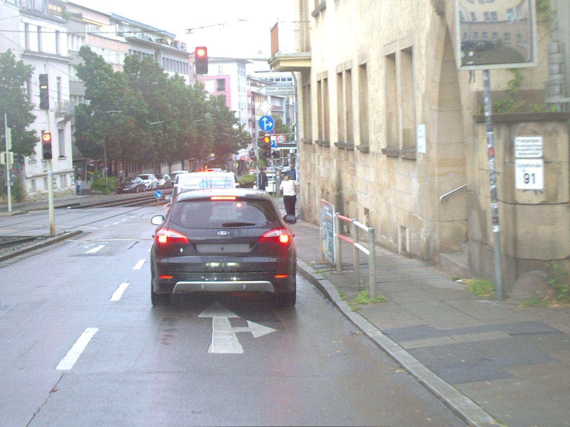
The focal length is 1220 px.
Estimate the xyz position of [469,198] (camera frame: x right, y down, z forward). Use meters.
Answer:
(2.86, -0.23, 18.92)

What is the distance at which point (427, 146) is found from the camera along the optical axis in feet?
65.8

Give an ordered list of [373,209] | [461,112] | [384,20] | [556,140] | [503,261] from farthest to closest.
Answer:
1. [373,209]
2. [384,20]
3. [461,112]
4. [503,261]
5. [556,140]

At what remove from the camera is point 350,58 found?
100 ft

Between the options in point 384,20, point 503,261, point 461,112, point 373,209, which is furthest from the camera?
point 373,209

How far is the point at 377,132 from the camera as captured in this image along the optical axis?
26951 mm

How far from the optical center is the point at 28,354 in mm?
11204

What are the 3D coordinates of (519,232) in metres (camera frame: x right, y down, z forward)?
(2.69, 0.22, 13.99)

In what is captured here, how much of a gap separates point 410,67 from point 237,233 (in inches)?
326

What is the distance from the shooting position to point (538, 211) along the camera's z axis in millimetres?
13791

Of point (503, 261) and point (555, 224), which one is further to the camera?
point (503, 261)

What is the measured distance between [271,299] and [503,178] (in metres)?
3.15

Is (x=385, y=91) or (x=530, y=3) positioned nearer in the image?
(x=530, y=3)

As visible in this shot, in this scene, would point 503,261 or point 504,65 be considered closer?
point 504,65

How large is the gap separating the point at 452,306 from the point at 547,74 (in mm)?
2983

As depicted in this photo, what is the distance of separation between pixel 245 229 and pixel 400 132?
9457 mm

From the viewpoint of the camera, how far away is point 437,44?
1900 centimetres

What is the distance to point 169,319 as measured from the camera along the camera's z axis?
1426 centimetres

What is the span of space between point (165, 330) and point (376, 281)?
5.27 meters

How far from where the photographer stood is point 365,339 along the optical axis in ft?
41.8

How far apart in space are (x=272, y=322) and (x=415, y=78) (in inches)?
332

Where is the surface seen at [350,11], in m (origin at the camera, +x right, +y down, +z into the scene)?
(1.62, -4.95, 30.13)

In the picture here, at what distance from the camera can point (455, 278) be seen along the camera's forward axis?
17414 mm
